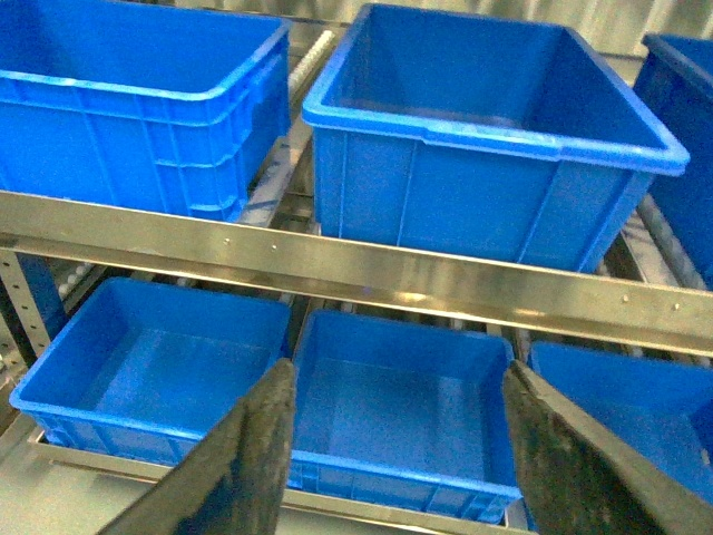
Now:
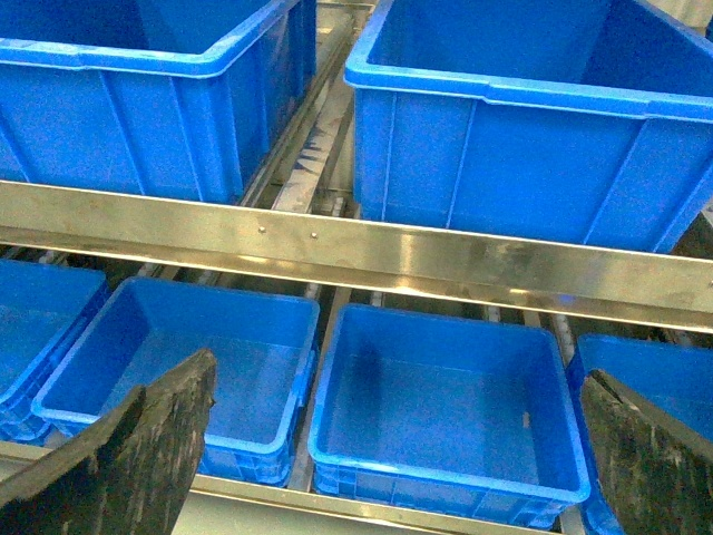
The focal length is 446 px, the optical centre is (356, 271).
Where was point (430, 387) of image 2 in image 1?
[393, 388]
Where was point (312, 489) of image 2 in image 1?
hidden
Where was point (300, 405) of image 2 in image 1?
hidden
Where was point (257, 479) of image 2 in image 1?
hidden
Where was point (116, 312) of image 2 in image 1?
[95, 312]
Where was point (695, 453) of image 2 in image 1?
on the gripper
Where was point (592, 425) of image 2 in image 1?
on the gripper
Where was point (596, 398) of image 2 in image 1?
on the gripper
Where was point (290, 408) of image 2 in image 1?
hidden
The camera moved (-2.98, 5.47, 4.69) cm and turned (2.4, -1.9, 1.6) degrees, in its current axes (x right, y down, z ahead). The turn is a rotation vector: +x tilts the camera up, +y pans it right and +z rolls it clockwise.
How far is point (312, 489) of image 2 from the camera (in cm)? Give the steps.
In image 1: hidden, so can't triangulate
Depth ≈ 77.5 cm
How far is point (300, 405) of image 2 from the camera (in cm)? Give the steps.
In image 1: hidden, so can't triangulate
Depth ≈ 78.2 cm
